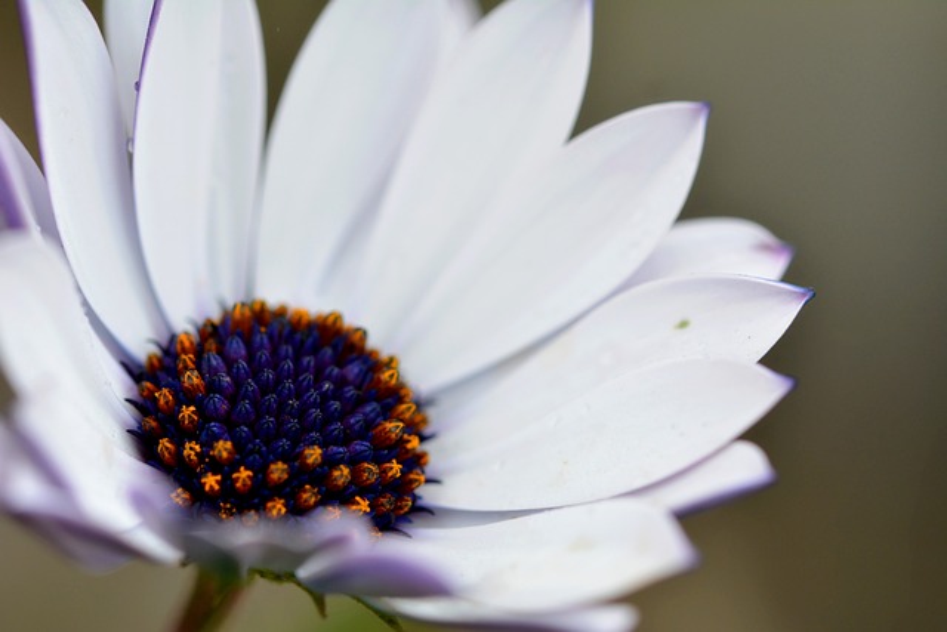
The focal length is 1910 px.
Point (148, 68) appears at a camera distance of 9.0 cm.
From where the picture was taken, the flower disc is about 9.3 cm away.
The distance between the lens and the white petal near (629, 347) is 9.6 cm.
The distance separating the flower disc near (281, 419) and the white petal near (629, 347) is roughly 1.8 cm.
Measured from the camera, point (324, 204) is 10.6 cm away.
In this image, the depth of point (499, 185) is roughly 10.3 cm.
